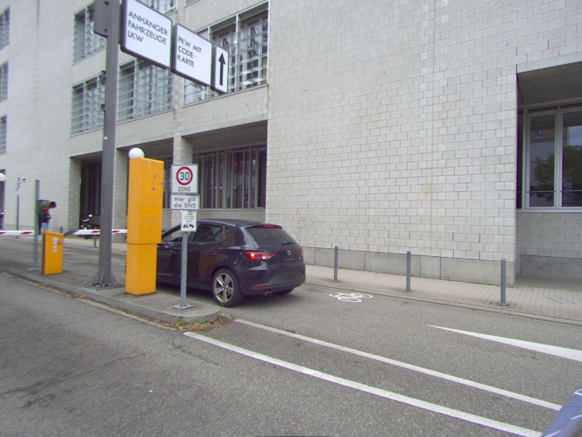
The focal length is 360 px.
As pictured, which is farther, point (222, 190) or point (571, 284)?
point (222, 190)

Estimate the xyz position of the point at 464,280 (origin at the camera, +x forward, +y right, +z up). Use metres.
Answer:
(8.73, 4.21, -1.46)

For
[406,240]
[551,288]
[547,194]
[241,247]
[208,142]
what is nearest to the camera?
[241,247]

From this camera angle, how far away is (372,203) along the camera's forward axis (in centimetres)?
1028

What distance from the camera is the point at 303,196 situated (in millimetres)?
11659

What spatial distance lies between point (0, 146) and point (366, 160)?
32484 millimetres

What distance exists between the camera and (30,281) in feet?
25.0

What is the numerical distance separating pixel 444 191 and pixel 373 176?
1997 mm

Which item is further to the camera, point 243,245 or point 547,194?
point 547,194

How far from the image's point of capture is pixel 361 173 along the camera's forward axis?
1047 centimetres

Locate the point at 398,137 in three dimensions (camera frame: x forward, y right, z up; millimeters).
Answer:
(9820, 2943, 2119)

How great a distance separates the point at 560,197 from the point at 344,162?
6158 millimetres

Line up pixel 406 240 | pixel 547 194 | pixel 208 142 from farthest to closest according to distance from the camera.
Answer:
pixel 208 142
pixel 547 194
pixel 406 240

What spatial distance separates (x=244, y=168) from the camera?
1904 cm

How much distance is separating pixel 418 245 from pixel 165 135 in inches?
469

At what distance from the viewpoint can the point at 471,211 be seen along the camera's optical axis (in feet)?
28.7

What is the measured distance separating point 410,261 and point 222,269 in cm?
406

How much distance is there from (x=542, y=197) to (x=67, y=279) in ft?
42.4

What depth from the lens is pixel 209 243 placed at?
21.3 feet

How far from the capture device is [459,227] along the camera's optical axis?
8.92 meters

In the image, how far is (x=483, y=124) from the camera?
8.55 metres

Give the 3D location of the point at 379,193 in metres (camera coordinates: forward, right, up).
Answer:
(10.15, 2.50, 0.66)

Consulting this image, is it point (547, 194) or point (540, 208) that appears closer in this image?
point (540, 208)
